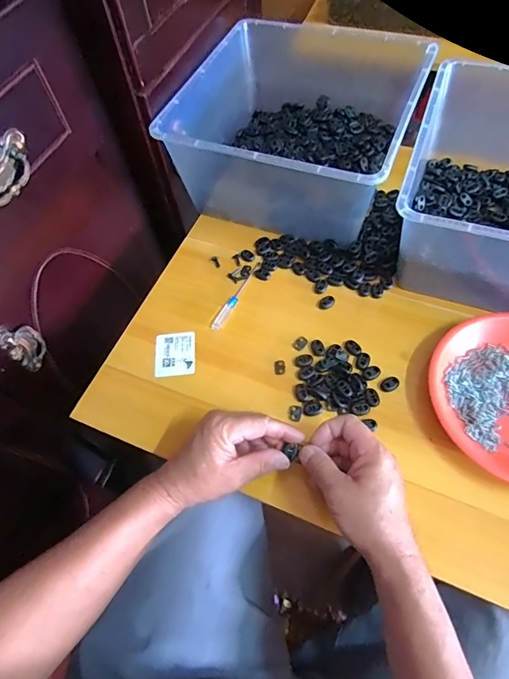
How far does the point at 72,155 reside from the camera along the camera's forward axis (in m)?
0.464

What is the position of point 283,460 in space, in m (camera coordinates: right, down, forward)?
(0.028, 0.118, 0.405)

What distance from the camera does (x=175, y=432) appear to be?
473 millimetres

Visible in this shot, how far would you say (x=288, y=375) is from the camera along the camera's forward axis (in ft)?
1.615

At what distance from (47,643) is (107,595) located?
2.04 inches

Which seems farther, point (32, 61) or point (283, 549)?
point (283, 549)

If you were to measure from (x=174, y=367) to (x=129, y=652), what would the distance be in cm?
28.8

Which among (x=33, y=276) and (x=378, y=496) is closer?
(x=378, y=496)

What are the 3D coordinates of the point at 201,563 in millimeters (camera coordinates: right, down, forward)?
(-56, 235, 434)

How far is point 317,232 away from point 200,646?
1.652 feet

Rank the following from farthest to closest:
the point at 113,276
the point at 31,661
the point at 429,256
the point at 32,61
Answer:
1. the point at 113,276
2. the point at 429,256
3. the point at 32,61
4. the point at 31,661

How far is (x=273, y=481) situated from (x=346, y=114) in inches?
22.64

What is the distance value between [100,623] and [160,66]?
0.631 m

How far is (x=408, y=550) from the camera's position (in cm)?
33.4

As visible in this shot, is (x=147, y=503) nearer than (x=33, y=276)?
Yes

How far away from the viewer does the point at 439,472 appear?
42.8 centimetres

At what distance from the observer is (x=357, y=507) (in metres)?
0.350

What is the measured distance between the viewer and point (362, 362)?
1.602 feet

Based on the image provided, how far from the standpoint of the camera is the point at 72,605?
0.343 meters

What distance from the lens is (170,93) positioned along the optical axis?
547 millimetres

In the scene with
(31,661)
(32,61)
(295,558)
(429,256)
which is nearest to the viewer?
(31,661)

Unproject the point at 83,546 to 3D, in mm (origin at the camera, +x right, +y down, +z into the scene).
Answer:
(-148, 180, 360)

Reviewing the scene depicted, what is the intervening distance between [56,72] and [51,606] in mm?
493
